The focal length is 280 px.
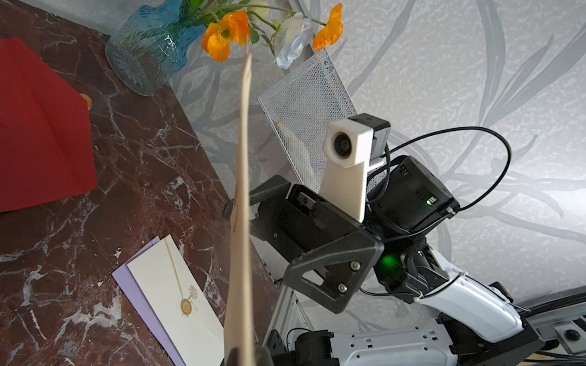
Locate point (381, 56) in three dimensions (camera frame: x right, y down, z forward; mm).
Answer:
(204, -280, 735)

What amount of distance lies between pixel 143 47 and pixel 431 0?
631 millimetres

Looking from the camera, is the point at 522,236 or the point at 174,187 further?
the point at 522,236

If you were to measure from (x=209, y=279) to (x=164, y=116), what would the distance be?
1.230 feet

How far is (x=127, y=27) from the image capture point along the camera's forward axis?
0.512 meters

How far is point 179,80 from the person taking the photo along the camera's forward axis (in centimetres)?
81.1

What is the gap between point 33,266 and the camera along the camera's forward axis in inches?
9.98

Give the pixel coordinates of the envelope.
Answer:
(243, 214)

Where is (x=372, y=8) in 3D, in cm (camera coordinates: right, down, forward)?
(17.6, -38.0, 72.1)

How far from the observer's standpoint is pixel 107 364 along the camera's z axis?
28.0cm

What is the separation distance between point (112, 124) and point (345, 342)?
0.562m

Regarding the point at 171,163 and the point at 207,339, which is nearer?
the point at 207,339

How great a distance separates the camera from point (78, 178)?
350 mm

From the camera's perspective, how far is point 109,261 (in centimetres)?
33.8

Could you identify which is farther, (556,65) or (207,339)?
(556,65)

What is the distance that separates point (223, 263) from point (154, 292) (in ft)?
0.720

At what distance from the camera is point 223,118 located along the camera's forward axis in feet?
2.665

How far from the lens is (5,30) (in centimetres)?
34.5
